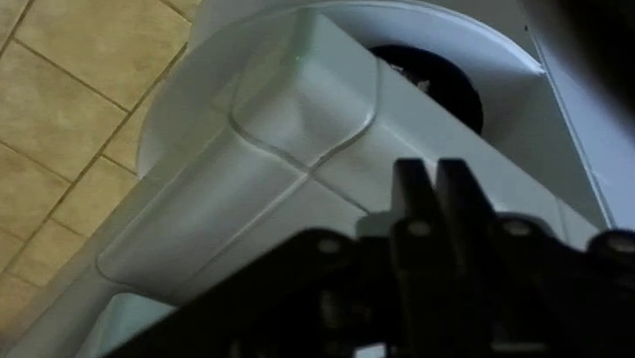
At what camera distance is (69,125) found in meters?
1.585

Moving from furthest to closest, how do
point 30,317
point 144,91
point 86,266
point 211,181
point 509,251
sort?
point 144,91
point 30,317
point 86,266
point 211,181
point 509,251

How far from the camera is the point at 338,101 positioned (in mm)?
308

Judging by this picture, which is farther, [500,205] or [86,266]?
[86,266]

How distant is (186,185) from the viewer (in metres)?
0.357

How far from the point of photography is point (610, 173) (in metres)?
0.602

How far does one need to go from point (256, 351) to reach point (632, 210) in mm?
567

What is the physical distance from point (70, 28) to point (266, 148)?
121.8 centimetres

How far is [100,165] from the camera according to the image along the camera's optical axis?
166.7cm

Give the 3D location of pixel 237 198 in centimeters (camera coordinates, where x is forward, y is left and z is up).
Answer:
(35.9, 4.5, -1.0)

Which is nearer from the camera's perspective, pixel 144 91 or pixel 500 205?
pixel 500 205

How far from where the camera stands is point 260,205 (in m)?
0.364

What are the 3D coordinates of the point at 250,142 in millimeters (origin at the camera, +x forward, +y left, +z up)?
(330, 35, 19)

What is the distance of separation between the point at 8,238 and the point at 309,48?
73.23 inches

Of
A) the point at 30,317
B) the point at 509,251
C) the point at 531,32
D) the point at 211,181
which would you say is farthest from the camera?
the point at 531,32

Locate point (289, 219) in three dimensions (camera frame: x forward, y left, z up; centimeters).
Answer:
(37.1, 1.6, -2.3)

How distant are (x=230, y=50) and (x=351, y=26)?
148 millimetres

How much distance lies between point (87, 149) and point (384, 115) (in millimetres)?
1457

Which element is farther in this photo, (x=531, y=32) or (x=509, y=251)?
(x=531, y=32)

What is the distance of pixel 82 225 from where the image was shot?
6.033 ft

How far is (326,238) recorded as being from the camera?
4.82 inches

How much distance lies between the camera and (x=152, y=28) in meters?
1.359

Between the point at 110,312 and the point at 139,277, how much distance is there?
0.028m
